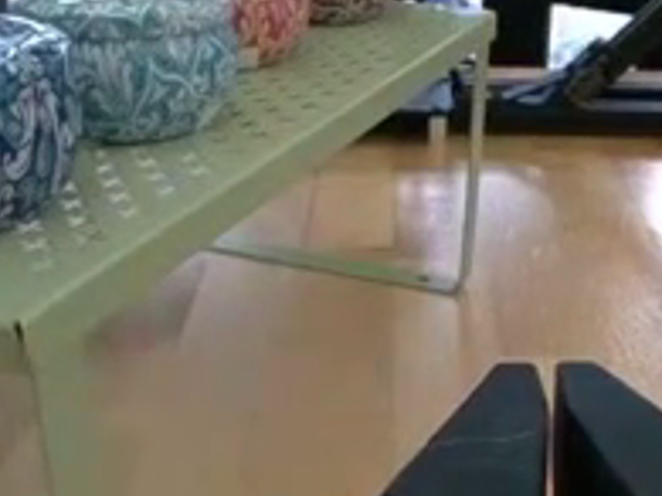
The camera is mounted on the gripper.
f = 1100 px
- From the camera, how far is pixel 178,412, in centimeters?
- 43.9 centimeters
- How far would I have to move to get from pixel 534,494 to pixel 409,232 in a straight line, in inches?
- 20.7 inches
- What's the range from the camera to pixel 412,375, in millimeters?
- 464 millimeters
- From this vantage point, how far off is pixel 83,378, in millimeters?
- 235 millimeters
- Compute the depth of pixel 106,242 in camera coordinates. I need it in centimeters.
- 24.8 centimeters
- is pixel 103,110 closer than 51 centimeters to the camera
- yes
